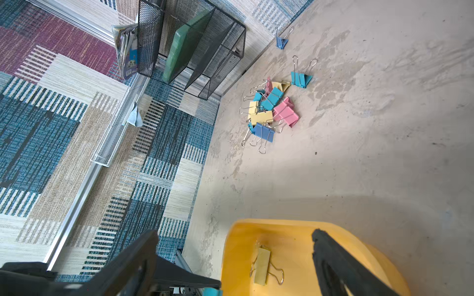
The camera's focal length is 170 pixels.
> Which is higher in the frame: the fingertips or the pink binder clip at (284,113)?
the pink binder clip at (284,113)
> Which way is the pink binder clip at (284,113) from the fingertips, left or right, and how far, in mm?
right: 101 mm
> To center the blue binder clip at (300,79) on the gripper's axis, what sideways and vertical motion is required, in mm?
right: 137 mm, then up: 49 mm
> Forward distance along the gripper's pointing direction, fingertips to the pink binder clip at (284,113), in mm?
278 mm
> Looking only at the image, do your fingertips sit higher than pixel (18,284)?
yes
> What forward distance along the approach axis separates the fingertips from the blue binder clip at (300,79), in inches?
12.3 in
